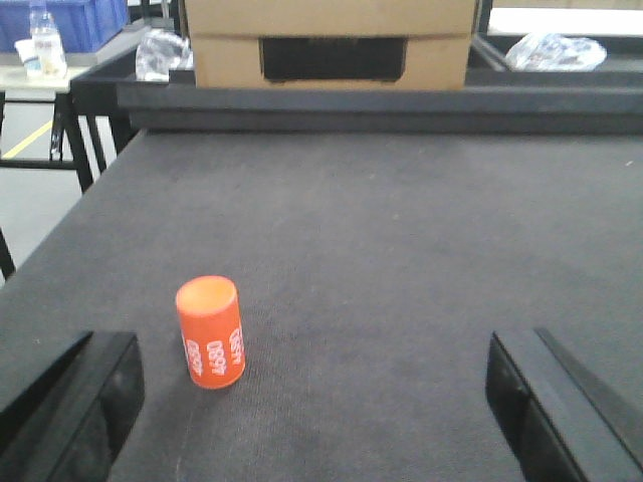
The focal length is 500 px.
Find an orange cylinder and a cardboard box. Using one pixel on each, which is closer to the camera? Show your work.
Orange cylinder: pixel (208, 298), depth ≈ 38.0 cm
Cardboard box: pixel (251, 44), depth ≈ 82.0 cm
Comparison: 38.0 < 82.0
Closer to the camera: orange cylinder
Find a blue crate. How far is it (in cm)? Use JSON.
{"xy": [87, 22], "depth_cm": 139.2}
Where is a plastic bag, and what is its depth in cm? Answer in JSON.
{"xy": [541, 52], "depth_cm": 152.4}
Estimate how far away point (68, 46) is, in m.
1.39
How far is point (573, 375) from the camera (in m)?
0.09
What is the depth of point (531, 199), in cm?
67.4
